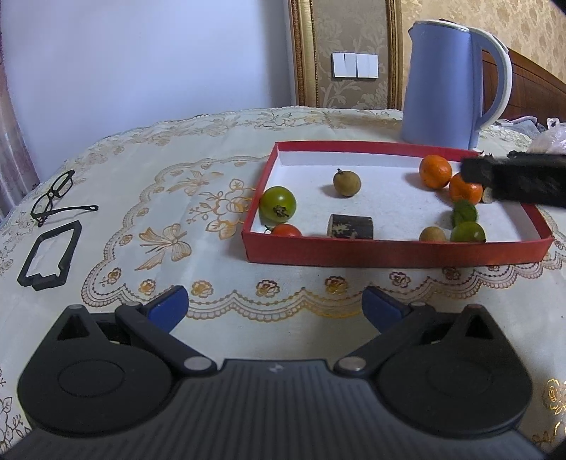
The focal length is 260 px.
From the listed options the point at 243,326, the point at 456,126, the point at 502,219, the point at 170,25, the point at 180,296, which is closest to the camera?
the point at 180,296

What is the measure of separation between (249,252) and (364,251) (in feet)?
0.296

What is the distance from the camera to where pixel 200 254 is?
23.0cm

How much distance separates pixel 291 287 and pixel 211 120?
515 mm

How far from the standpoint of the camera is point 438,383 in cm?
4.5

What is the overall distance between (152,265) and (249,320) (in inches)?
4.32

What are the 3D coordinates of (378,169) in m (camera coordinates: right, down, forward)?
(0.135, -0.071, 0.322)

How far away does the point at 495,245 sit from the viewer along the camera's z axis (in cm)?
16.3

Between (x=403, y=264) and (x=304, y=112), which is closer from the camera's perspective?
(x=403, y=264)

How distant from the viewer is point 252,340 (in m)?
0.163

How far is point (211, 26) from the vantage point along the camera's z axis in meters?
0.699

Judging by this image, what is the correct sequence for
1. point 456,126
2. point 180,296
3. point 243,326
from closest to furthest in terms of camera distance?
1. point 180,296
2. point 243,326
3. point 456,126

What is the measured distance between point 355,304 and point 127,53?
3.399ft

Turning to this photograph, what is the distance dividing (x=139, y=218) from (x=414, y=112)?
1.458 ft

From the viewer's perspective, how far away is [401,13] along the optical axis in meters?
0.639

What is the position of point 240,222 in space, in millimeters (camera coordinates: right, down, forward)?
(-36, -2, 265)

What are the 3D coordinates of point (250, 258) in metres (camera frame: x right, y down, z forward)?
(-0.021, 0.028, 0.216)

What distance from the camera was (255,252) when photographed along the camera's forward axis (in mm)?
210

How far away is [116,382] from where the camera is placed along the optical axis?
0.046 meters

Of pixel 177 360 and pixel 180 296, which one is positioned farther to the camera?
pixel 180 296

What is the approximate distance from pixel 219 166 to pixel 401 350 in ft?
1.156

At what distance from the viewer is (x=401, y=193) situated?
0.280 meters

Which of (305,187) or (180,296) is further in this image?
(305,187)
